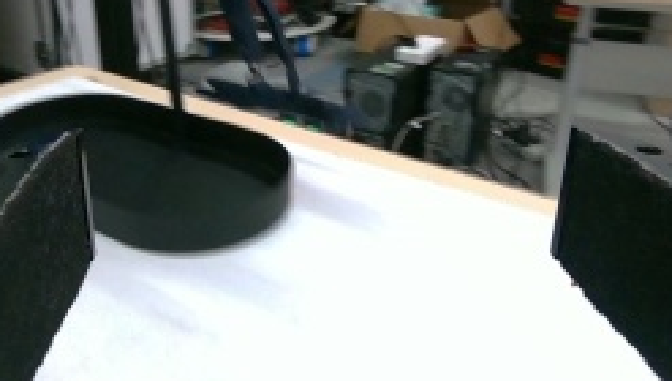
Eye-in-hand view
the tray at pixel (257,208) distance from viewpoint (cm):
40.3
depth of the surface at (442,72) (cm):
181.4
nearer the camera, the surface at (319,379) or the surface at (485,104):
surface at (319,379)
